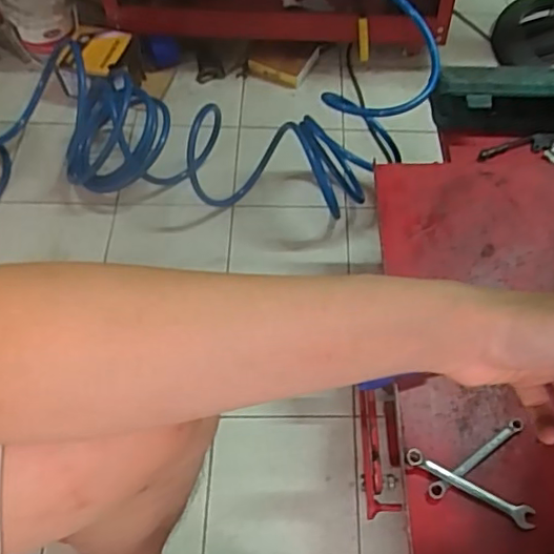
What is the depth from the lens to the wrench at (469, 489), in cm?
65.5
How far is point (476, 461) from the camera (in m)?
0.668
